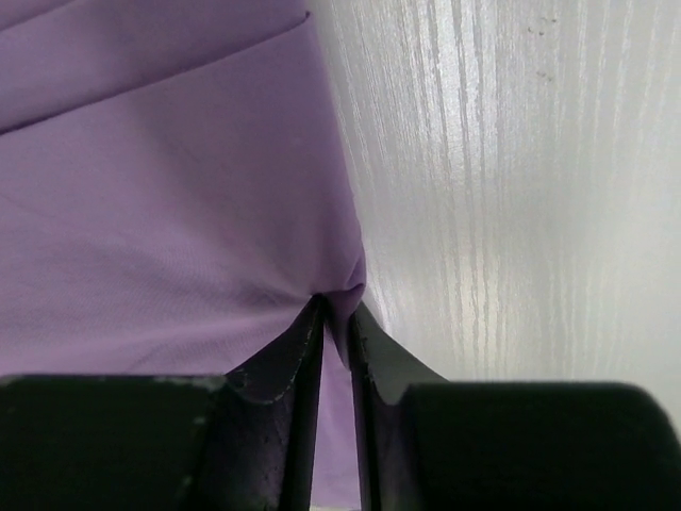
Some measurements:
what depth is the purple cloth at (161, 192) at 11.9 cm
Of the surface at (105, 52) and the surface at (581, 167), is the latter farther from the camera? yes
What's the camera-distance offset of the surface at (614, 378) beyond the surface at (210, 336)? 4.4 cm
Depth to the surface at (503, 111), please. 11.7 cm
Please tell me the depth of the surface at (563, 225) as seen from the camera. 14.1 cm
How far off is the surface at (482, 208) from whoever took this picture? 13.6 cm
